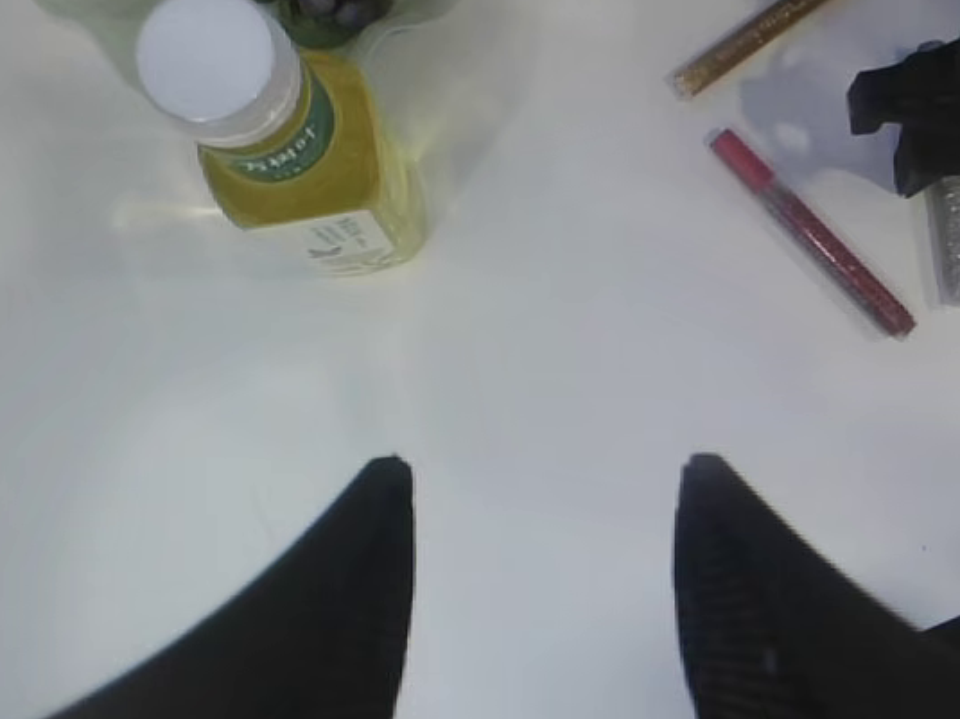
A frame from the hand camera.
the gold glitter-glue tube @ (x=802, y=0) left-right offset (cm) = 12.9 right
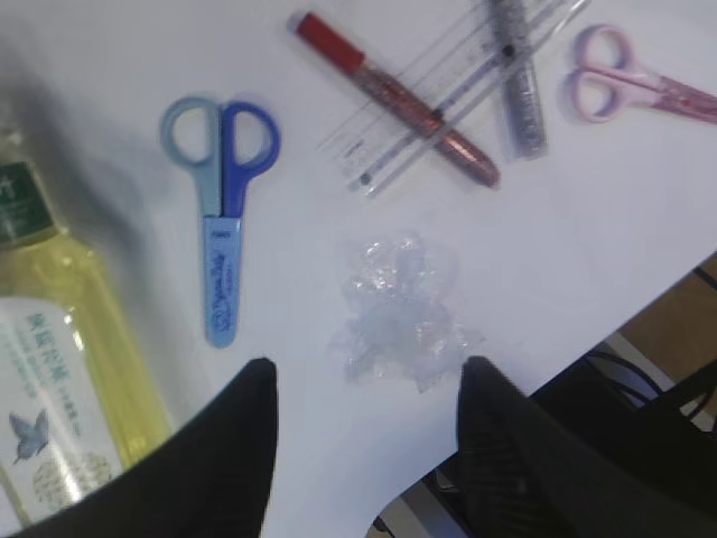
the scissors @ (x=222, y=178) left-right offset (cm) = 6.9 left
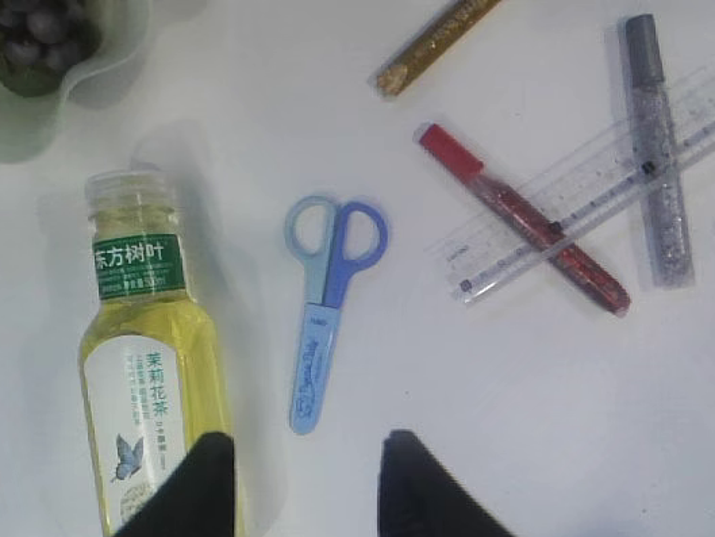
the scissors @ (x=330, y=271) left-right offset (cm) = 1.5 right
